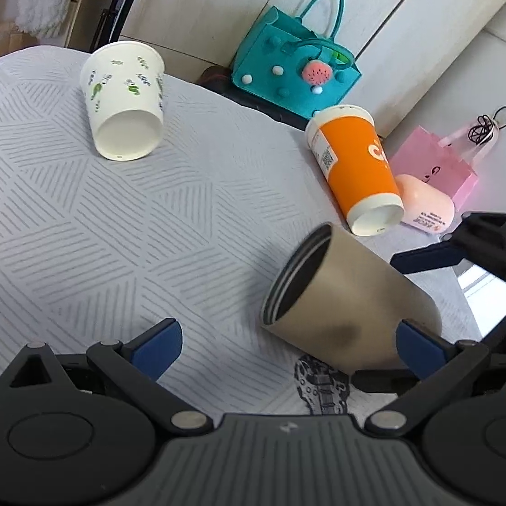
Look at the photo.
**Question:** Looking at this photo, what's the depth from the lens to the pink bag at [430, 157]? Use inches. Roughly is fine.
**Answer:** 39 inches.

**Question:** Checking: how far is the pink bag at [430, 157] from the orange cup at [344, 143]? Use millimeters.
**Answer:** Approximately 786 millimeters.

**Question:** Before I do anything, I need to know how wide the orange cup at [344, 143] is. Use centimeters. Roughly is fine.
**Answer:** The orange cup at [344, 143]: about 7 centimeters.

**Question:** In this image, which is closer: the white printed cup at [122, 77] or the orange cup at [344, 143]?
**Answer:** The white printed cup is the nearer one.

